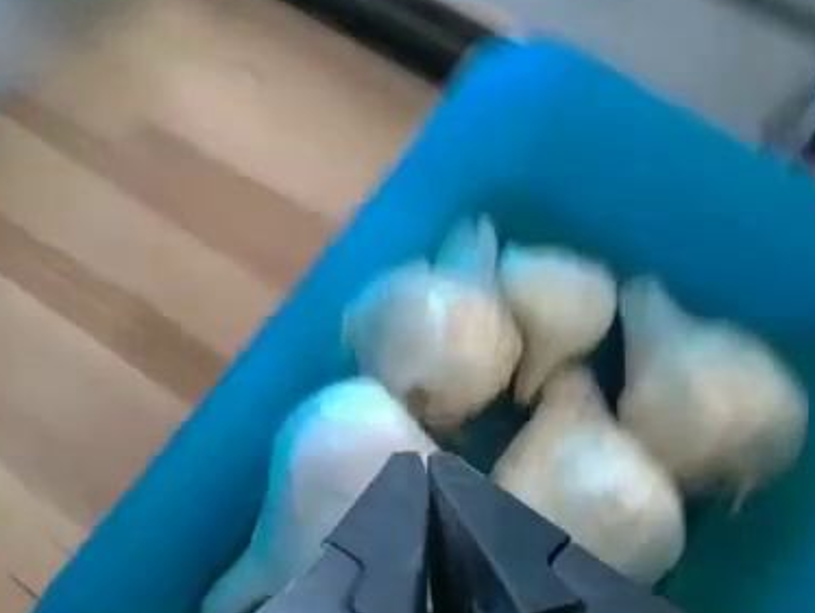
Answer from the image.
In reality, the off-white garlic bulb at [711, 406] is 2 in wide.
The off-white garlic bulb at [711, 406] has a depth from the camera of 7 in.
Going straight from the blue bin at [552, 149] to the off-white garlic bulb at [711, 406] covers 3 in.
